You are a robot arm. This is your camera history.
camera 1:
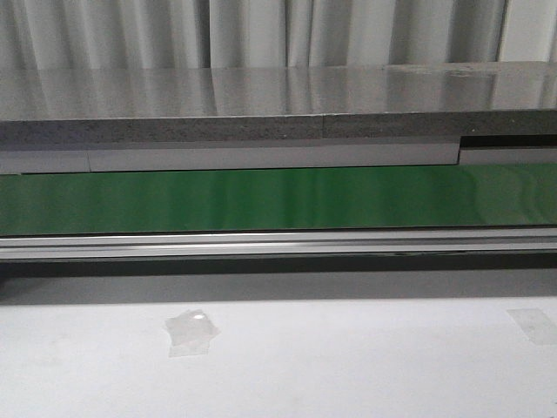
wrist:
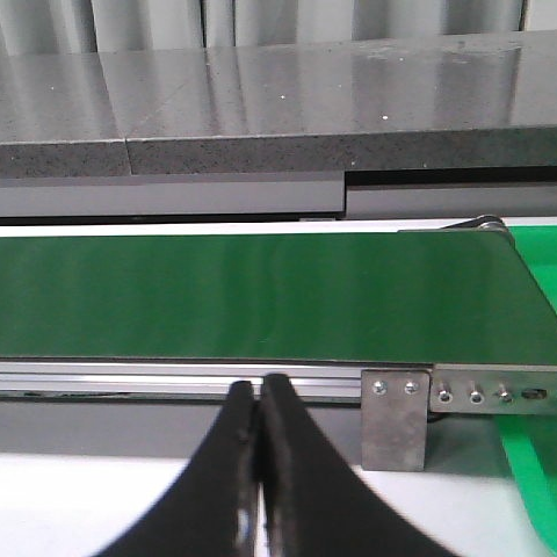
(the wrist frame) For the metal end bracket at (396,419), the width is 0.033 metres.
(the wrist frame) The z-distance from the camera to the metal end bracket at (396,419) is 0.295 metres.
